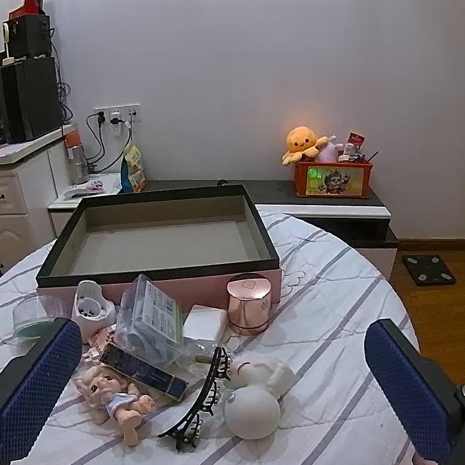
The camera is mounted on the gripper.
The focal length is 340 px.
Query: If the camera's far clipping plane were pulled steadily inward, which of the black hair clip or the orange plush would get clipped first?
1: the orange plush
2: the black hair clip
Result: 1
Query: If x runs from the photo's left edge rightward, is the black hair clip's x minus the orange plush's x negative?
1: yes
2: no
Result: 1
Query: From the camera's view, does putting your hand on the right side of the black hair clip and pushing move the black hair clip toward the orange plush?
1: yes
2: no
Result: 2
Query: Should the photographer's focus distance for the rose-gold jar be set farther or nearer compared with that for the orange plush?
1: farther
2: nearer
Result: 2
Query: Using the usual image convention with the origin at the top-left corner, which has a greater row index: the rose-gold jar or the black hair clip?
1: the rose-gold jar
2: the black hair clip
Result: 2
